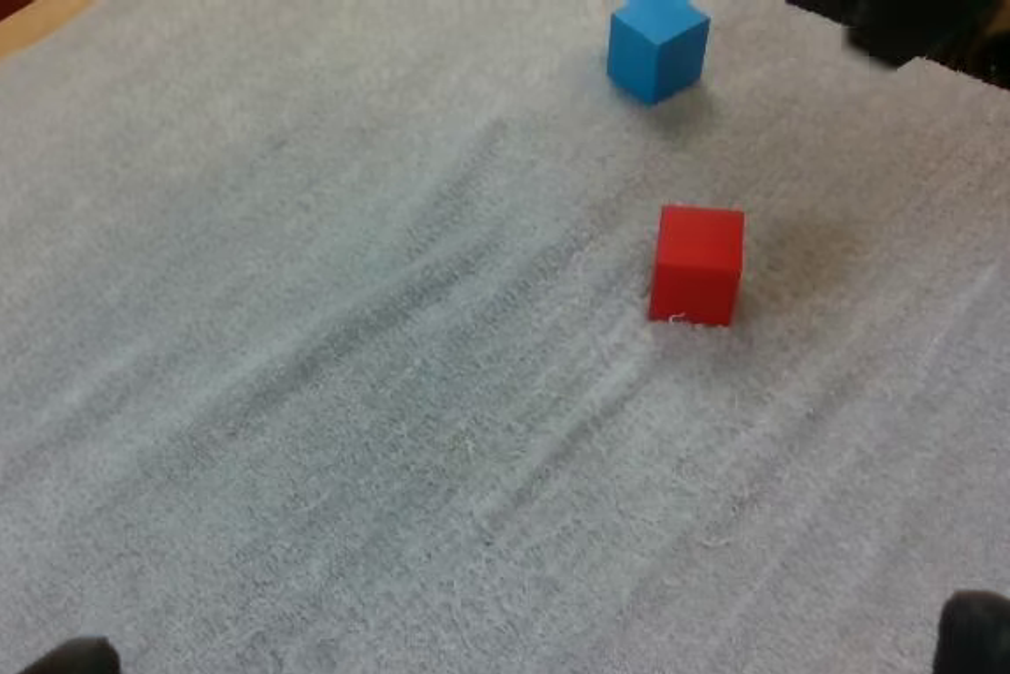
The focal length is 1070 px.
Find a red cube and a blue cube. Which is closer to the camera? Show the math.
Red cube: at (697, 263), depth: about 49.3 cm
Blue cube: at (657, 46), depth: about 58.9 cm
Depths: 49.3 < 58.9
Closer to the camera: red cube
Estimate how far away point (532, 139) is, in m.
0.604
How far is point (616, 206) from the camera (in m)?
0.570
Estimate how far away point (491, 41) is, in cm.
65.9
